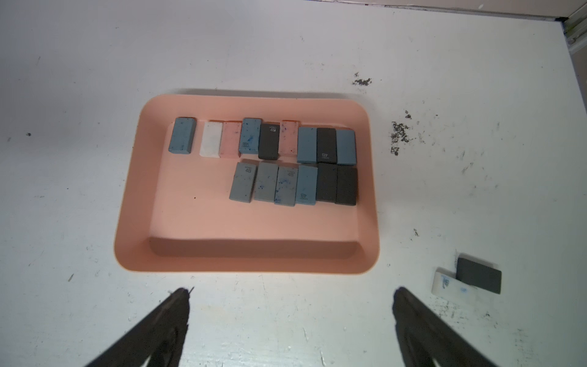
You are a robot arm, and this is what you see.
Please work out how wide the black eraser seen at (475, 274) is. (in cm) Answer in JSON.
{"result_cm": 2.6}

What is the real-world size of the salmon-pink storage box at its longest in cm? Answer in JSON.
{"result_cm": 27.6}

